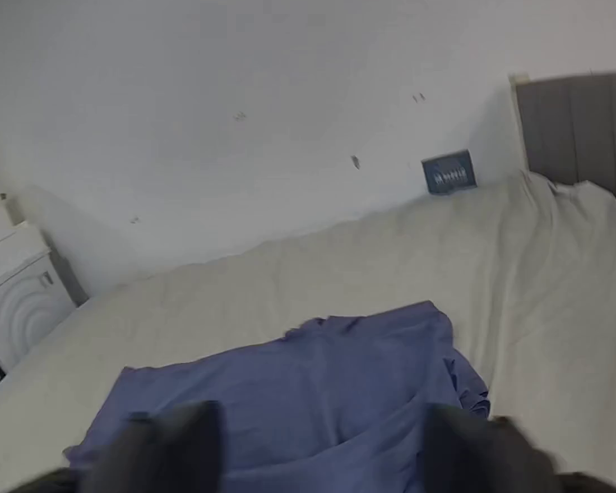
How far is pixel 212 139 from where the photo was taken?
111.4 centimetres

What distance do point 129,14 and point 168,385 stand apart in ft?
4.46

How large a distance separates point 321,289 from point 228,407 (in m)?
0.31

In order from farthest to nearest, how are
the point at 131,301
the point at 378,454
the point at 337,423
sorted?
the point at 131,301, the point at 337,423, the point at 378,454

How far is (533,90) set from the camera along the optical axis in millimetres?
680

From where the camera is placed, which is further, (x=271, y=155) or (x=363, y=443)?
(x=271, y=155)

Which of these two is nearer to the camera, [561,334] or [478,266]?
[561,334]

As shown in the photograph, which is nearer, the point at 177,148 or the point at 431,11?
the point at 431,11

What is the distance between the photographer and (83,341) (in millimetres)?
840

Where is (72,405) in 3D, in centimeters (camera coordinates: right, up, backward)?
(-52.6, -33.6, -51.9)

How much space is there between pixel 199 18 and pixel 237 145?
519 millimetres

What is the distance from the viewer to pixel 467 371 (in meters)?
0.31

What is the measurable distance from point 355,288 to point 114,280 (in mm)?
1385

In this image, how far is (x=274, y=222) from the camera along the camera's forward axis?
1.20m

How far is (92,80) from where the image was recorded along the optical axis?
1.07m

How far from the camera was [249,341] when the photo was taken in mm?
556

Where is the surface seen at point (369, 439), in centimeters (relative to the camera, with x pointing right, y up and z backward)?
(6.2, -20.1, -28.7)

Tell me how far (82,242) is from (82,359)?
36.92 inches

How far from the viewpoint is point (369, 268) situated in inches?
26.14

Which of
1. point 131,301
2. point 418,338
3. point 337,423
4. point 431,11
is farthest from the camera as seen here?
point 131,301

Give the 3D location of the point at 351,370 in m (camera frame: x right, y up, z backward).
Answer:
(0.055, -0.160, -0.388)

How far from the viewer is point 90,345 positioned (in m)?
0.79

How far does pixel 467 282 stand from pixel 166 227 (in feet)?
3.92
